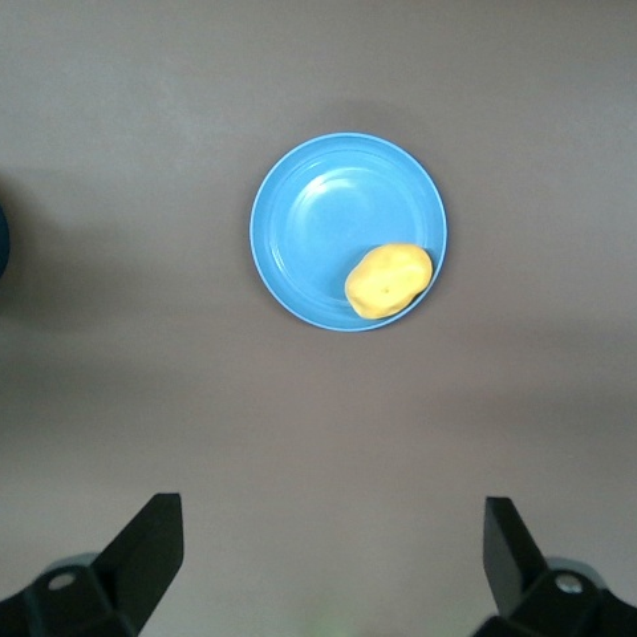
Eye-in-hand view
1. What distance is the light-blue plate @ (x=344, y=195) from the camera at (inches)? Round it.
about 21 inches
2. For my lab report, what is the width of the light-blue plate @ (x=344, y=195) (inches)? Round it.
about 8 inches
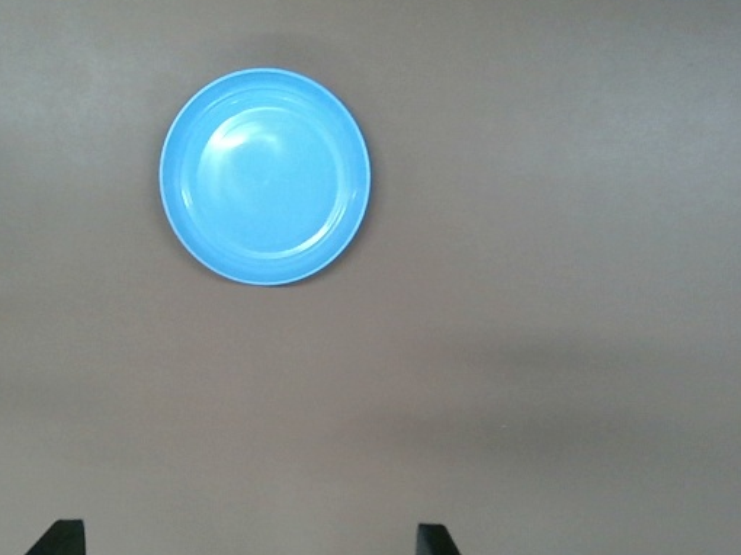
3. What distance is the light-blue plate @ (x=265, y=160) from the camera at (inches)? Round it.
about 21 inches
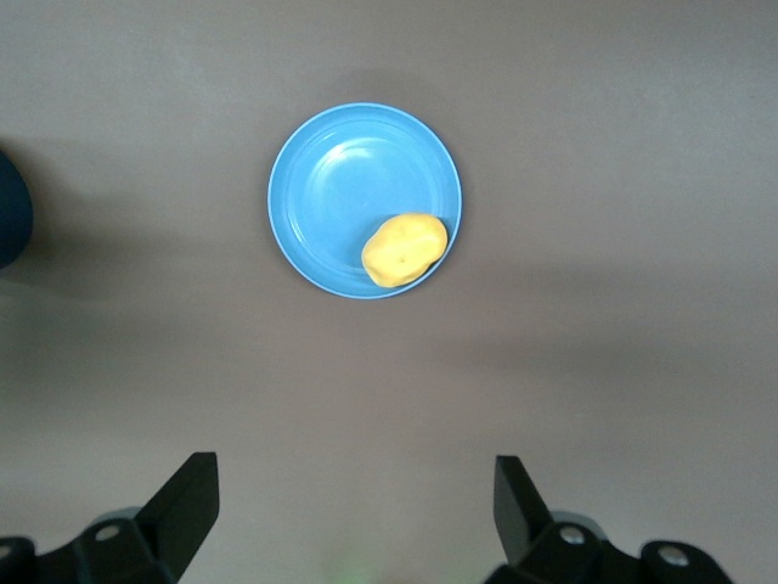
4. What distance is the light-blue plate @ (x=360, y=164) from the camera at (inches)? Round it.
about 19 inches
